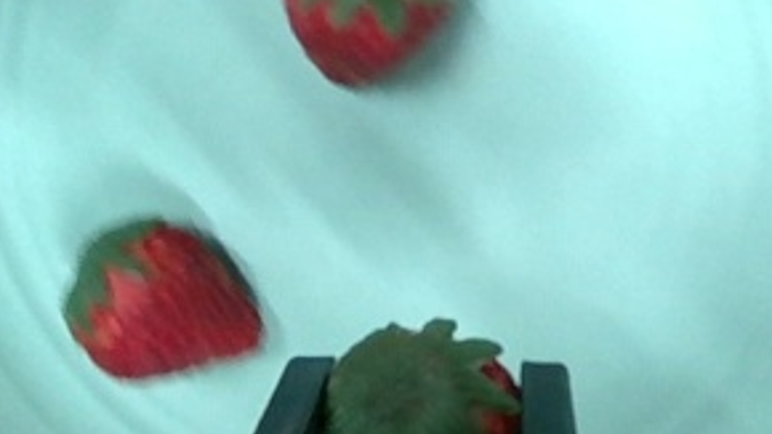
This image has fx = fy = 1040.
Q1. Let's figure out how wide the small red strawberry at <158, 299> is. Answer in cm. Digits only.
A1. 3.4

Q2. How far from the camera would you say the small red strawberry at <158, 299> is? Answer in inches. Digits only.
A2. 7.8

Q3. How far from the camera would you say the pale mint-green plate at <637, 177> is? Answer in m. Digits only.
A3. 0.203

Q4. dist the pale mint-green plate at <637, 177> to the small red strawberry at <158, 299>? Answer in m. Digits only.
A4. 0.096

